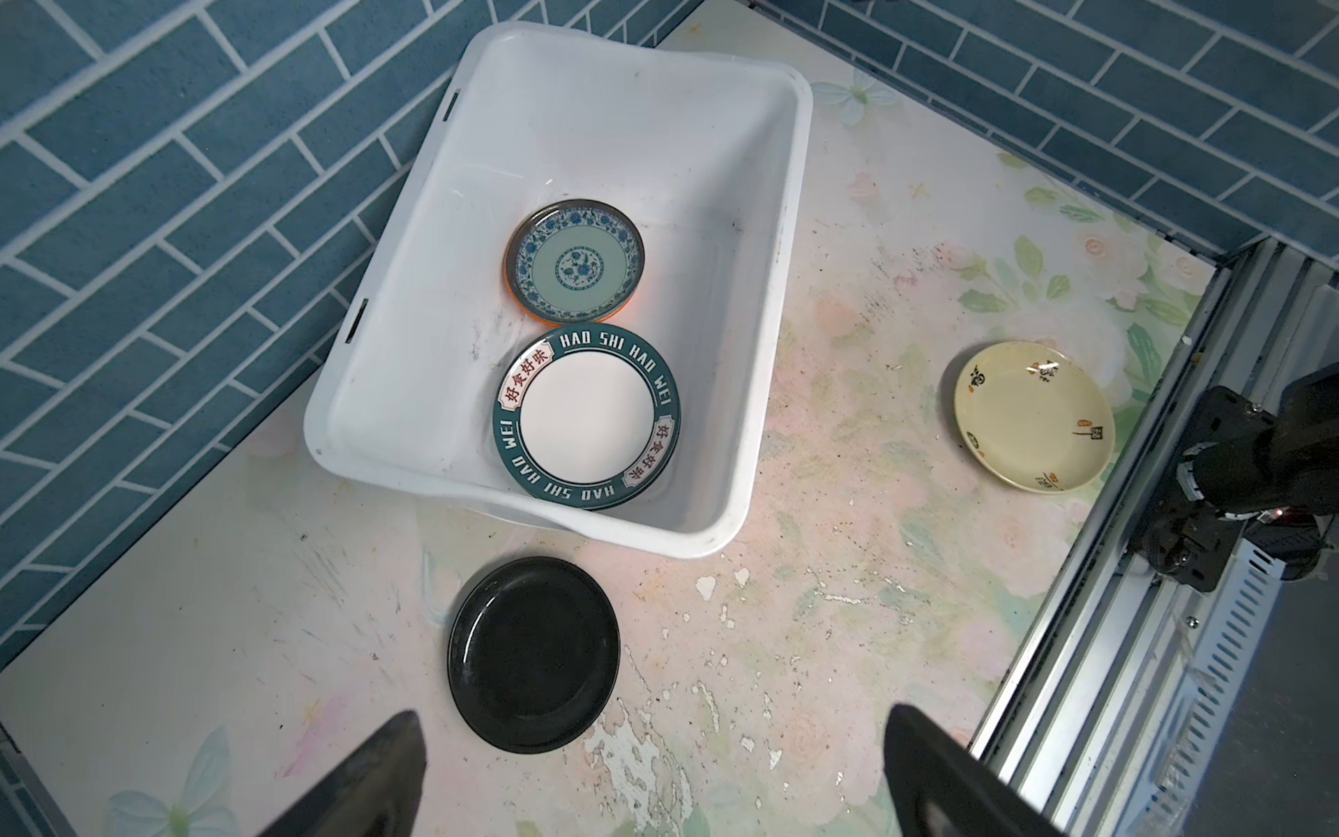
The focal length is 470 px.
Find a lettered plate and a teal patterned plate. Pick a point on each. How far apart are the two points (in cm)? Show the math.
Lettered plate: at (588, 393), depth ~ 46.8 cm
Teal patterned plate: at (574, 251), depth ~ 50.9 cm
Gap across the image ~ 15.1 cm
Depth gap = 50.9 - 46.8 = 4.1 cm
Total distance = sqrt(gap across the image**2 + depth gap**2) = sqrt(15.1**2 + 4.1**2) = 15.6 cm
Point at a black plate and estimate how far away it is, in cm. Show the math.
Position in the image: (532, 649)
Edges: (447, 654), (618, 654)
Apparent size = 618 - 447 = 171 px
Physical size ~ 14.9 cm
Depth = focal length * physical size / apparent size = 470 * 14.9 / 171 = 41.0 cm
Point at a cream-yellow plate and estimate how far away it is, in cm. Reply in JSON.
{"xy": [1029, 405], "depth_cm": 48.1}
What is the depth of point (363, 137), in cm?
41.7
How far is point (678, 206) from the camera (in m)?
0.529
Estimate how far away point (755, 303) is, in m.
0.369
